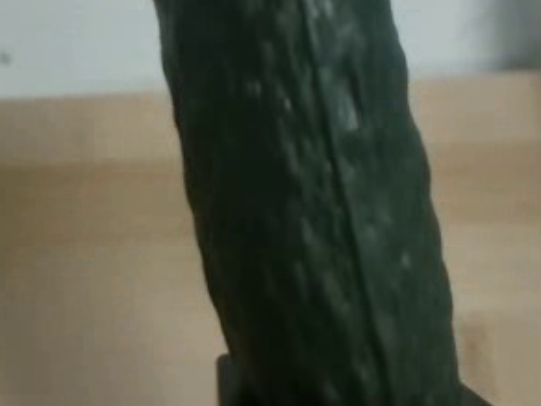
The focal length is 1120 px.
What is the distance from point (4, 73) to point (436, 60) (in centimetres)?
12.3

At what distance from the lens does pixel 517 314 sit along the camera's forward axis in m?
0.282

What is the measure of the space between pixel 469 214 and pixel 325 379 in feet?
0.532

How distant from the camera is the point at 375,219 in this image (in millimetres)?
133

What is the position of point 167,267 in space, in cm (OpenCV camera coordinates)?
(-2.5, 1.6, 27.6)

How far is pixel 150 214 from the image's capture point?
0.280m

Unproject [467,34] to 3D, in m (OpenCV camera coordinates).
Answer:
(0.056, -0.048, 0.330)

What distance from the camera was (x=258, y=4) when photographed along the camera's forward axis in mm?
127

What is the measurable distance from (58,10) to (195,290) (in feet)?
0.325

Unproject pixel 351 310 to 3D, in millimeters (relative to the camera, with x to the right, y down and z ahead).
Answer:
(9, 13, 132)

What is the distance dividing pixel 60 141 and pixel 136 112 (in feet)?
0.069

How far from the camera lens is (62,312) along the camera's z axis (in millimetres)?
269

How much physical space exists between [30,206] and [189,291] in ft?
0.150

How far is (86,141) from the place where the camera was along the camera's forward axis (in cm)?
28.3

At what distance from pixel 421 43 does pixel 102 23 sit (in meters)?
0.091

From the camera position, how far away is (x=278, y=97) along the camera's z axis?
12.8cm

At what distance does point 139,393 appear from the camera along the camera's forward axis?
26.9 centimetres

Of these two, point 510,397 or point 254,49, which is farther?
point 510,397

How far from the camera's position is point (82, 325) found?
0.883 ft

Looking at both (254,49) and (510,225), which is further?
(510,225)

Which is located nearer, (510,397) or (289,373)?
(289,373)
